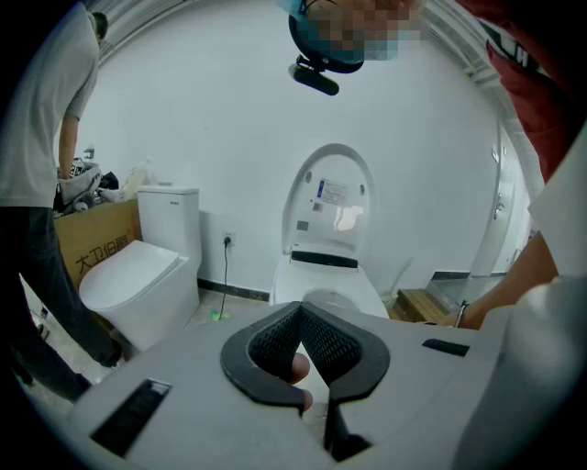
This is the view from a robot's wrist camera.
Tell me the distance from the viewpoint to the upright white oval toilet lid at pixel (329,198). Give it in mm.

603 millimetres

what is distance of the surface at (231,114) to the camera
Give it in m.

0.534 metres

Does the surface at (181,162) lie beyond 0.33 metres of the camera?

yes

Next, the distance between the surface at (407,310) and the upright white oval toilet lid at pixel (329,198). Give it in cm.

98.9 centimetres

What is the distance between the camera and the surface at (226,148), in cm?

59.5 centimetres

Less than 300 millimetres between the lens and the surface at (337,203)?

no

